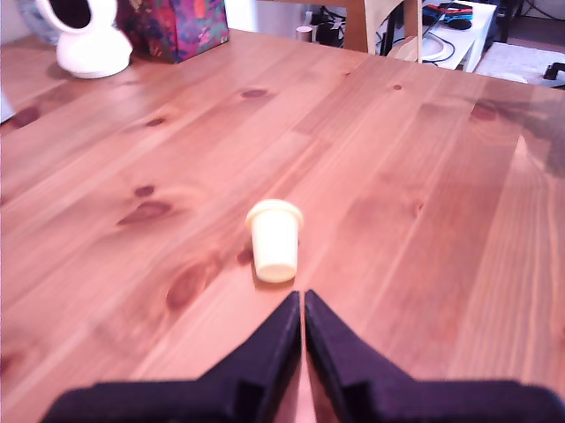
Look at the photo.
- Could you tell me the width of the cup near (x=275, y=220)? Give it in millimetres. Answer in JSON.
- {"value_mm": 27}
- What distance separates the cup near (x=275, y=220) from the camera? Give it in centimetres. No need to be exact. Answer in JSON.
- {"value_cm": 24}
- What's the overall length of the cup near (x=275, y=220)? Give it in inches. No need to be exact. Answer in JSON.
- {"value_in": 2}
